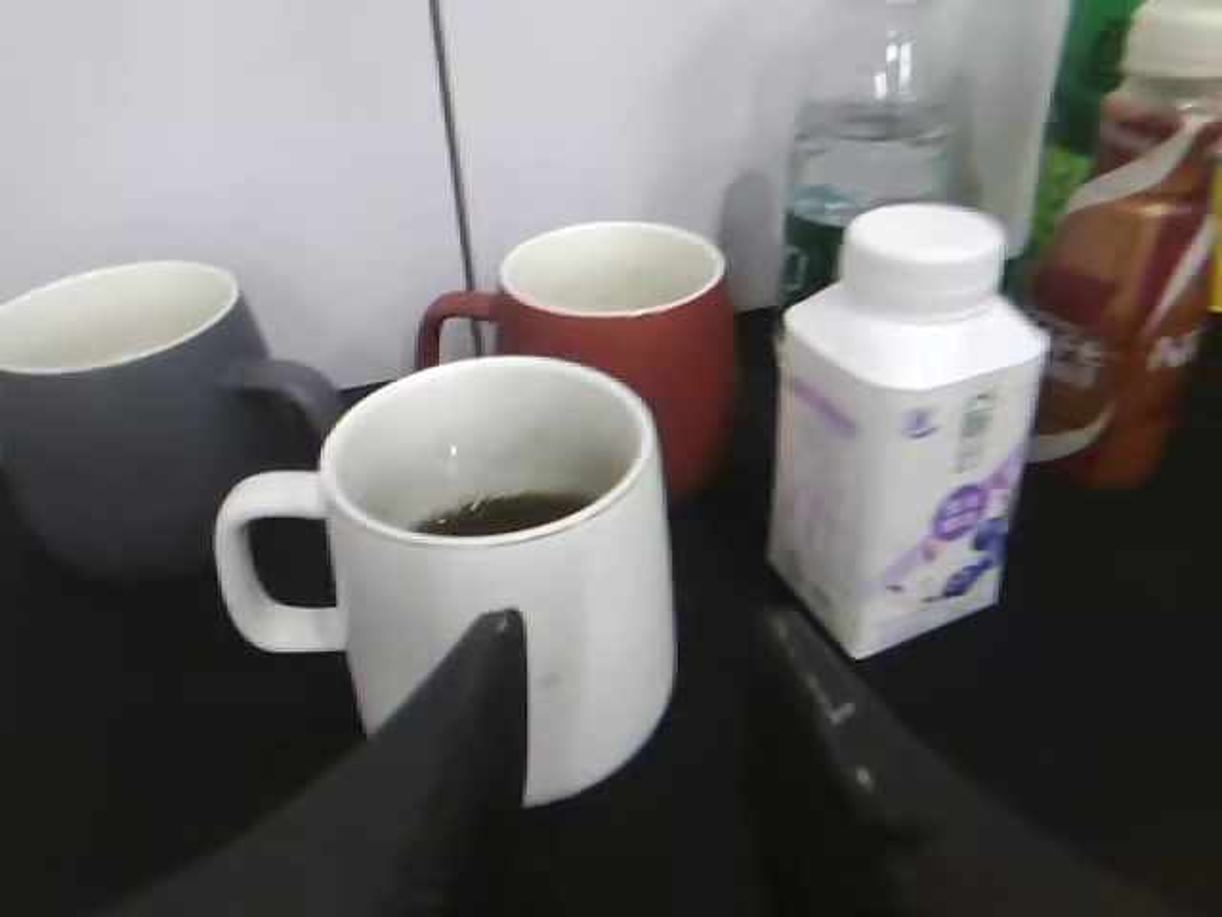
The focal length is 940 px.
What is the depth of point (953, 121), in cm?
44.3
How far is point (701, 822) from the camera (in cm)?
22.8
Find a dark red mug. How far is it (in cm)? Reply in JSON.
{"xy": [621, 325], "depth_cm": 28.4}
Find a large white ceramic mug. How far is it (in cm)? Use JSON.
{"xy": [506, 562], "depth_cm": 19.4}
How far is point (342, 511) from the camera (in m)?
0.206
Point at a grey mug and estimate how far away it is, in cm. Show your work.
Pixel: (125, 409)
Edge pixels: (20, 513), (248, 306)
Size in the image = √((248 − 20)² + (513 − 306)²) = 308 px
Real size ≈ 9.4 cm
Distance from the camera = focal length × real size ÷ size in the image = 940 × 9.4 ÷ 308 = 28.7 cm
